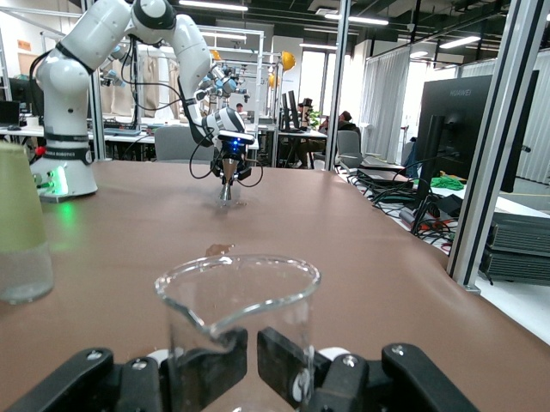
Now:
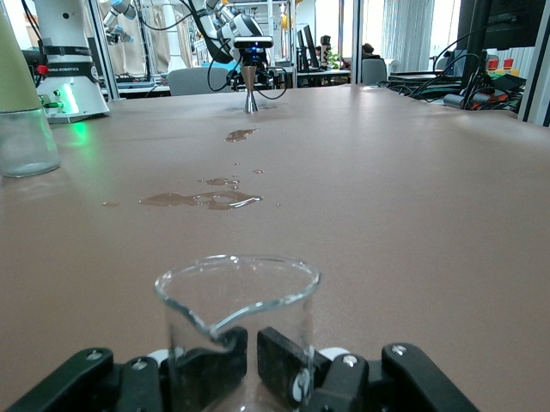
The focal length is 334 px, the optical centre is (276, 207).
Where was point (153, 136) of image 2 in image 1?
[138, 244]
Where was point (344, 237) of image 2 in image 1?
out of view
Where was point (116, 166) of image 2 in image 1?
[104, 295]
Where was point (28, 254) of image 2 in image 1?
out of view
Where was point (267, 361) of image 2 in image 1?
on the gripper
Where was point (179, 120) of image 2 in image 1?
[162, 214]
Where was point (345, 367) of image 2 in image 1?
on the gripper
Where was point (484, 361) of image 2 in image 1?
out of view
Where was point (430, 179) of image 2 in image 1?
[363, 351]
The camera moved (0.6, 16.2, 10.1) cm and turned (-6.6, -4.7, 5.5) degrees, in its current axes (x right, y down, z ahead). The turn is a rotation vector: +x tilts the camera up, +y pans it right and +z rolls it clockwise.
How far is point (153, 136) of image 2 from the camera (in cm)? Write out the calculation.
Same point in image 1: (138, 244)
Lens distortion: small
With the camera's turn undone = (138, 244) rotated by (6.6, 4.7, -5.5) degrees = (172, 216)
Parallax in y = 216 − 136 = 80 px
Pixels from centre = 216 − 207 = 9 px
Depth = (focal length × move down − pixels from centre × move ahead) ÷ parallax = (334 × 16.2 − 9 × 10.1) ÷ 80 = (5410.8 − 90.9) ÷ 80 = 5319.9 ÷ 80 = 66.5 cm
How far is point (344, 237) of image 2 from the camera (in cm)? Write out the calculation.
Same point in image 1: out of view, so can't triangulate
Estimated depth ≈ 25.5 cm
